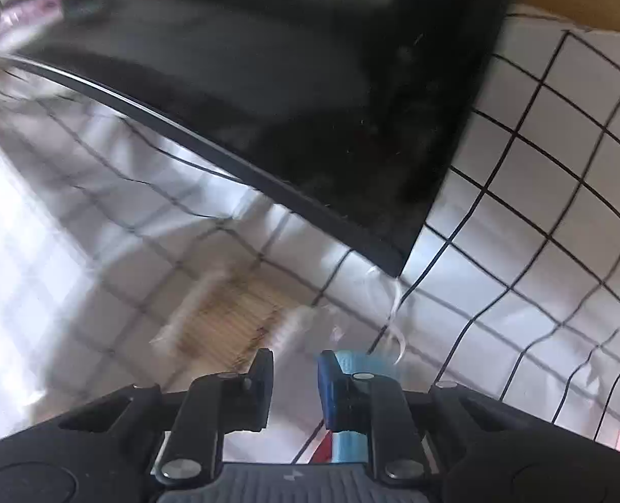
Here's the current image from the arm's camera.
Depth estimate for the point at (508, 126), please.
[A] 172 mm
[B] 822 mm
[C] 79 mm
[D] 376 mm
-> A
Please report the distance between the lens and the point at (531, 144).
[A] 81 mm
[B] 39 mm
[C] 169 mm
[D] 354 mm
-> C
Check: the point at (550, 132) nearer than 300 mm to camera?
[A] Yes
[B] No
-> A
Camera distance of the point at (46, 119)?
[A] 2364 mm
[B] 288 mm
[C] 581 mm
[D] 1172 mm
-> B
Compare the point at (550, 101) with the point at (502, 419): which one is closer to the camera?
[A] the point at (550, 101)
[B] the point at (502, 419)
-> B
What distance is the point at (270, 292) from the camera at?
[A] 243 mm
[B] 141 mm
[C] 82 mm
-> A
